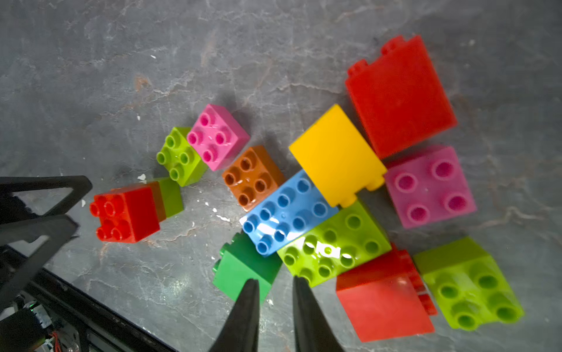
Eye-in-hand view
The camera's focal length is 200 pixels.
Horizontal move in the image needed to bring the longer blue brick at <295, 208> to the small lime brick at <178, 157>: left.
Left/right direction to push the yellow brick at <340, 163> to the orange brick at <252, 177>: left.
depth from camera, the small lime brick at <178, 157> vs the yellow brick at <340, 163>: farther
